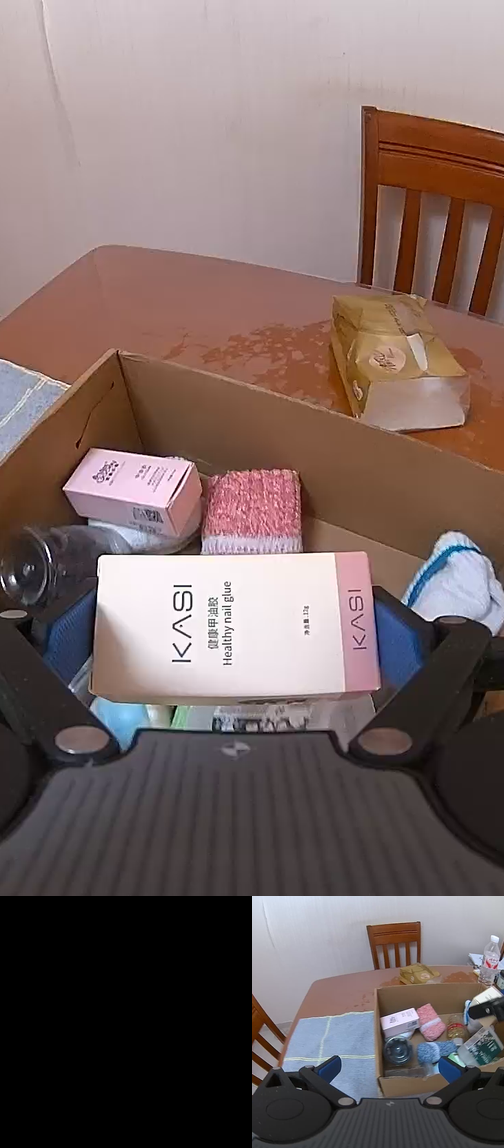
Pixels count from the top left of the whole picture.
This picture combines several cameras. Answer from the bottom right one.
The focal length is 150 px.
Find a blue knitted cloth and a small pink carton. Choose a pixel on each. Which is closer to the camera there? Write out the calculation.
Blue knitted cloth: at (436, 1051), depth ~ 27.6 cm
Small pink carton: at (399, 1020), depth ~ 31.9 cm
Compare the depths: 27.6 < 31.9
Closer: blue knitted cloth
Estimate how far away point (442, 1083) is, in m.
0.22
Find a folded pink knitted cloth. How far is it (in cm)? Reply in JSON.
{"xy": [431, 1022], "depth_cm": 34.9}
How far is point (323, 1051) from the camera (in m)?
0.35
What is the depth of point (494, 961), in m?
0.40
